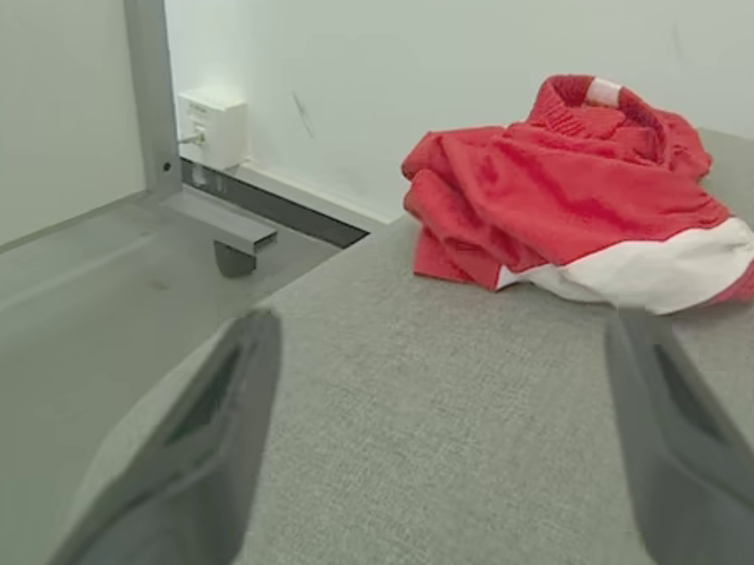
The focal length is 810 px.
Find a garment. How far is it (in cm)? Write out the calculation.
Position in the image: (560, 204)
Endpoints: (403, 163), (728, 209)
Apparent size = √((728 − 403)² + (209 − 163)²) = 328 px
Actual size ≈ 15.2 cm
Depth = focal length × actual size ÷ apparent size = 810 × 15.2 ÷ 328 = 37.5 cm
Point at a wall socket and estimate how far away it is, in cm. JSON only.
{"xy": [211, 107], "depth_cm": 104.6}
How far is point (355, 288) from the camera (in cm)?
38.1
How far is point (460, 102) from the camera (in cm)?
89.0
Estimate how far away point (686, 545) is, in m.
0.08
